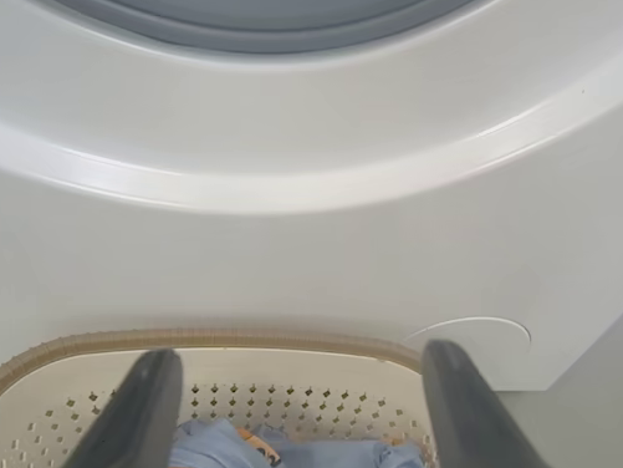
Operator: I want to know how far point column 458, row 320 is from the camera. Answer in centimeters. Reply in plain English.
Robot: That's 40.3 centimetres.
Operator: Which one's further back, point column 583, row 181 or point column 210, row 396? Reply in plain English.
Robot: Point column 210, row 396 is further away.
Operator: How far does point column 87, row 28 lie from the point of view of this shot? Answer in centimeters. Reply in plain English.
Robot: Close to 24.6 centimetres.
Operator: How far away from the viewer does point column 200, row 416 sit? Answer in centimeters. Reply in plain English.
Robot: Roughly 38.6 centimetres from the viewpoint.
